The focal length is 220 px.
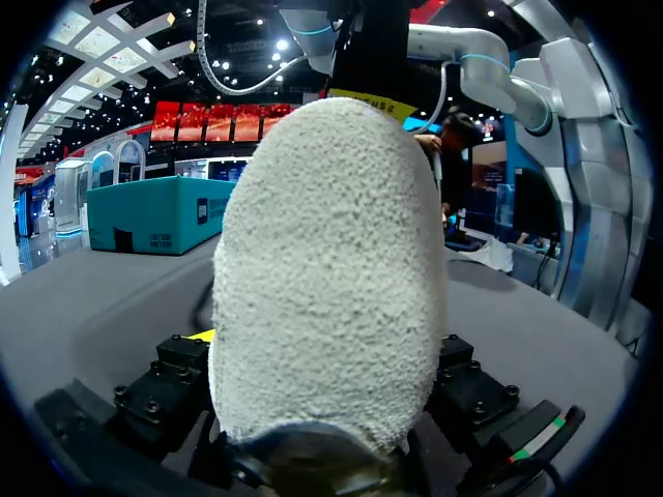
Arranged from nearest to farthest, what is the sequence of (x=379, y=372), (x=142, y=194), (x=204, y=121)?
(x=379, y=372)
(x=142, y=194)
(x=204, y=121)

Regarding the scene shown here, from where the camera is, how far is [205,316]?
175 millimetres

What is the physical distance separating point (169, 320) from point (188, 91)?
21.185 ft

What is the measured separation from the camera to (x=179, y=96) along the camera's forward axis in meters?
3.73

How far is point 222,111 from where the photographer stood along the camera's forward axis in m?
4.39

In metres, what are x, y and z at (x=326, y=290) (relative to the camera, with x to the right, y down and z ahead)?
(0.000, 0.009, 0.047)

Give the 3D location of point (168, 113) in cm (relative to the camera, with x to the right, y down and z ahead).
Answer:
(-405.3, -349.5, 378.2)

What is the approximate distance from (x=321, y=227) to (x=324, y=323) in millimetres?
21

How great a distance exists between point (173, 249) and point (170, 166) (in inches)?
225.07

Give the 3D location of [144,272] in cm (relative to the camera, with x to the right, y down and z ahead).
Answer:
(-26.5, 3.7, 24.1)

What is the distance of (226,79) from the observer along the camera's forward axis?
12.507 ft

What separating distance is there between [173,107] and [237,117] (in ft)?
6.26

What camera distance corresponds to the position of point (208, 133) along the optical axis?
14.523ft

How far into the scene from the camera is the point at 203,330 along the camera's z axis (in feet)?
0.50

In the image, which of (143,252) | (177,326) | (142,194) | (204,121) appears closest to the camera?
(177,326)

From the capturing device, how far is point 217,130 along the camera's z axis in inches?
177.06

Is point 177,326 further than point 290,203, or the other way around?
point 177,326

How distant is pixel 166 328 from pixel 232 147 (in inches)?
226.03

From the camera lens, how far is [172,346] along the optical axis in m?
0.06

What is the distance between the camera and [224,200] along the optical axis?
1.809ft

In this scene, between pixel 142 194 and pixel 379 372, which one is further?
pixel 142 194

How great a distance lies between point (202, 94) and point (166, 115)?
1.10 metres

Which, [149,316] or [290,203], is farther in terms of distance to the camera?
[149,316]
